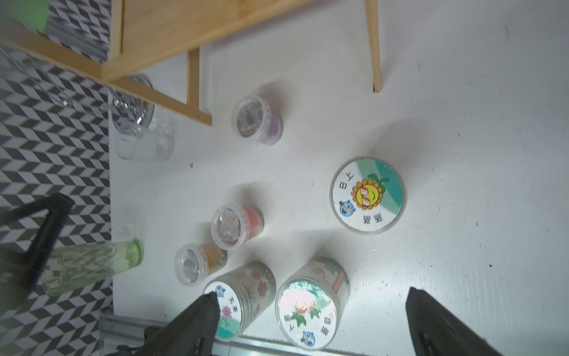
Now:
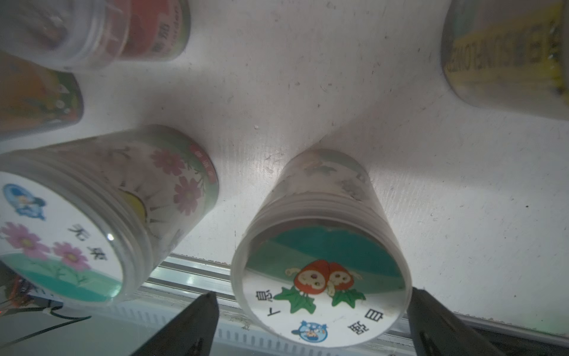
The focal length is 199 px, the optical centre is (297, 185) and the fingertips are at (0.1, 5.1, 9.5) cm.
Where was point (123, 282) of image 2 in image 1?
[240, 323]
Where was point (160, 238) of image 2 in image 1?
[252, 305]
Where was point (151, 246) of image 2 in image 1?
[250, 307]
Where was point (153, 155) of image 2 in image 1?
[251, 272]
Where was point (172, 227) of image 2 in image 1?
[256, 302]
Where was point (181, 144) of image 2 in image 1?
[260, 267]
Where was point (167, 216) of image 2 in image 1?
[254, 296]
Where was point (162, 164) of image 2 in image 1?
[254, 276]
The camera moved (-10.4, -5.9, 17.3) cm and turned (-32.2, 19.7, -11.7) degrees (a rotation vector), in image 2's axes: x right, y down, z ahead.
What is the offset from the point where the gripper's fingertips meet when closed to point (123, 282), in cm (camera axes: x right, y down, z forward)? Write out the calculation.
Same point in image 1: (240, 323)
Lens distortion: small, but non-square pixels can throw off triangulation
Depth by eye ≈ 10.3 cm
Right of the camera ≈ -9.1 cm
Down from the camera ≈ 4.7 cm
Offset = (right, down, depth) − fingertips = (-9.1, 4.7, 10.3) − (0.1, 5.1, 9.5) = (-9.2, -0.4, 0.8) cm
If I closed now, would that point be between the fingertips? no
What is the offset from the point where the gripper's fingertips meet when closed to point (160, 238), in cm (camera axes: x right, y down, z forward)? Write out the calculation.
Same point in image 1: (252, 305)
Lens distortion: small, but non-square pixels can throw off triangulation
Depth by eye ≈ 10.9 cm
Right of the camera ≈ -7.6 cm
Down from the camera ≈ 2.7 cm
Offset = (right, down, depth) − fingertips = (-7.6, 2.7, 10.9) − (0.1, 5.1, 9.5) = (-7.7, -2.4, 1.4) cm
If I closed now, would that point be between the fingertips? no
